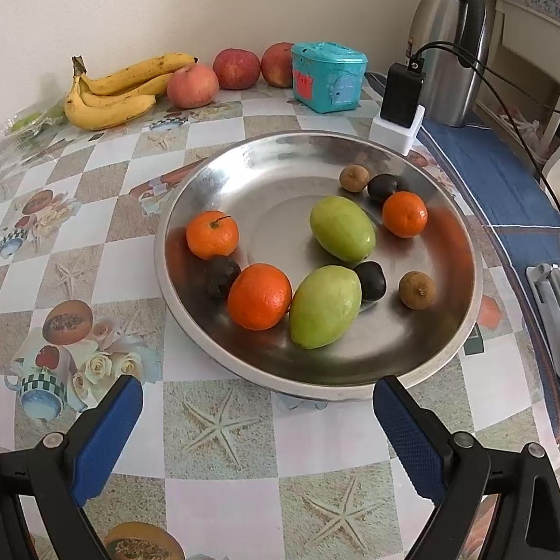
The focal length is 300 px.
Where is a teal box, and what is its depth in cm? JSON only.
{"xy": [328, 72], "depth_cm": 26.5}
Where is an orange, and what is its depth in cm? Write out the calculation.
Position in the image: (261, 292)
Endpoints: (245, 327), (275, 267)
Size in pixels = sqrt((275 - 245)**2 + (327 - 267)**2) = 67 px
Physical size ~ 3.9 cm
Depth = focal length * physical size / size in pixels = 300 * 3.9 / 67 = 17.5 cm
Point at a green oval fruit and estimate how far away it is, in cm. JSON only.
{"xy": [328, 300], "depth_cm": 15.8}
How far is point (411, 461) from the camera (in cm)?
7.2
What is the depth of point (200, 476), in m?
0.15
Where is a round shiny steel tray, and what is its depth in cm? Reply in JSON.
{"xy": [269, 181], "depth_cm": 25.2}
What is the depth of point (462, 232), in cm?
18.1
